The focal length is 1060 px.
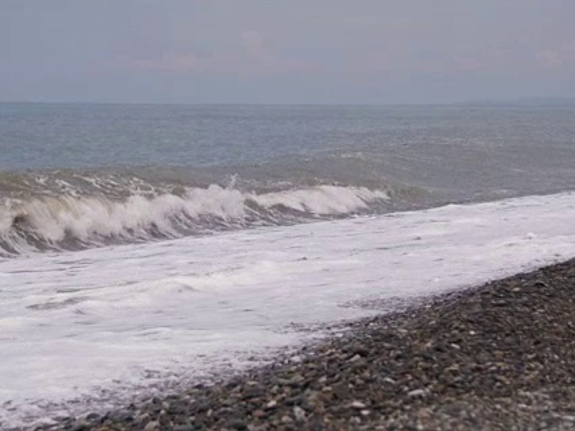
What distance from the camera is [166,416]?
5.78 meters

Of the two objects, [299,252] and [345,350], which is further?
[299,252]

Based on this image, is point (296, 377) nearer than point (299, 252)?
Yes

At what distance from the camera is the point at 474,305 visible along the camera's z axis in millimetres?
8007

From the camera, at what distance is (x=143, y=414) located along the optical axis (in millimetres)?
5909

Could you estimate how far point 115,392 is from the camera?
6788mm

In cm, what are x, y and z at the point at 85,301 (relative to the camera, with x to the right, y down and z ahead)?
(-198, 84, 1038)

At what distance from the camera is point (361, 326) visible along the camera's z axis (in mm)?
8760

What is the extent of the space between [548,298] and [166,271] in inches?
220

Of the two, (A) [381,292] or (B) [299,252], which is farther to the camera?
(B) [299,252]

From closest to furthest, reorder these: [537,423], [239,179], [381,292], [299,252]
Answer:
[537,423]
[381,292]
[299,252]
[239,179]

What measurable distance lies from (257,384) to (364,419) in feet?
3.14

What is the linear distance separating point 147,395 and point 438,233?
32.3 ft

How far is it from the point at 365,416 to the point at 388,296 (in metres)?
4.76

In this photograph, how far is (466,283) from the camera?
11.1 meters

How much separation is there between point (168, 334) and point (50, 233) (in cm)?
961

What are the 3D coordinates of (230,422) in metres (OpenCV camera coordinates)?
(-0.29, 1.08, 5.53)

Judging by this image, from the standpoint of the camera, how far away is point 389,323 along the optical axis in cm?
856

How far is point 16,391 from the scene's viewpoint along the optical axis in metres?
6.85

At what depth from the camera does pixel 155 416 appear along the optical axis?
228 inches

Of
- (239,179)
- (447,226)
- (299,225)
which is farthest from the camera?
(239,179)

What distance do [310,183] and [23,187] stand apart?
8298 mm

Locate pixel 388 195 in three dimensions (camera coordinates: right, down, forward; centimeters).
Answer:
(255, -49, 2687)
